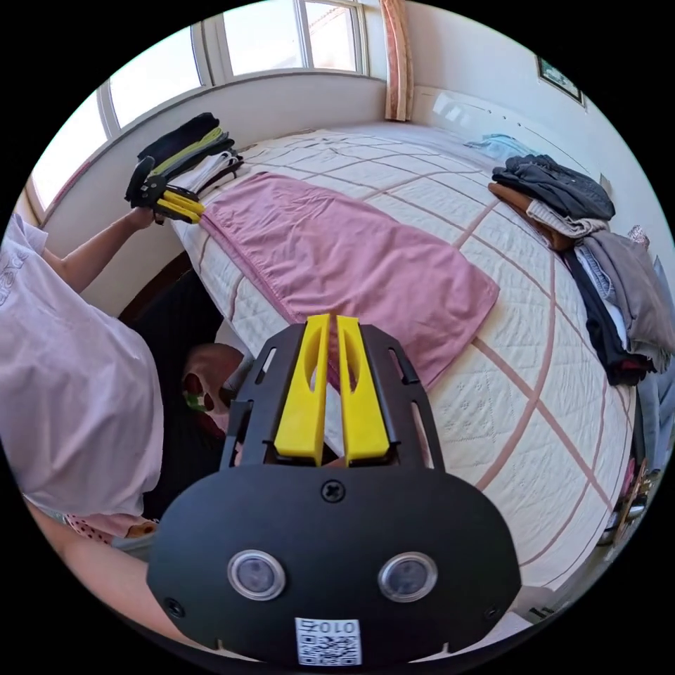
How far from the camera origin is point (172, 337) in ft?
1.282

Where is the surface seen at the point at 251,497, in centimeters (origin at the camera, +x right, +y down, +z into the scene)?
(-2.4, 4.2, 4.1)

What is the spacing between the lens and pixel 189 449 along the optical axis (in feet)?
0.774

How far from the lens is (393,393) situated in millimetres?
77

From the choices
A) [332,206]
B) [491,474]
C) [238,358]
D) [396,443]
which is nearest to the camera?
[396,443]

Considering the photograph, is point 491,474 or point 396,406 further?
point 491,474

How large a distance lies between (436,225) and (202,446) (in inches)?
21.37

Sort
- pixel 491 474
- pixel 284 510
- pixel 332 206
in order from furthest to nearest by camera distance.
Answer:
pixel 332 206 > pixel 491 474 > pixel 284 510

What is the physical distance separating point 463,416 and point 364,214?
0.298 meters

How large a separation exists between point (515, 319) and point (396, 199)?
0.308 m

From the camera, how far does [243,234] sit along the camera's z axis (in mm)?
282

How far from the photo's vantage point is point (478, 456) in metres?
0.143

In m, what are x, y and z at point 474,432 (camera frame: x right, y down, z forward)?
(0.132, 0.086, 0.153)

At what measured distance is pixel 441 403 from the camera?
170mm

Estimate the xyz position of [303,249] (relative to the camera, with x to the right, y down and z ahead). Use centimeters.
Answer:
(-4.7, -12.6, 24.3)

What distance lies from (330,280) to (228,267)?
19.5cm

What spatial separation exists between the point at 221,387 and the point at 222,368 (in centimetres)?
6.8

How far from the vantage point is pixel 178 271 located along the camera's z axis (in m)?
1.168

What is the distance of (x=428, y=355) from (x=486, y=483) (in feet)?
0.478

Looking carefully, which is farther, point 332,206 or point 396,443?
point 332,206

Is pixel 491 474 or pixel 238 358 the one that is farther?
pixel 238 358

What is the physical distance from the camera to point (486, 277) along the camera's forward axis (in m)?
0.193

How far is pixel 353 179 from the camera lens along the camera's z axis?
0.372m
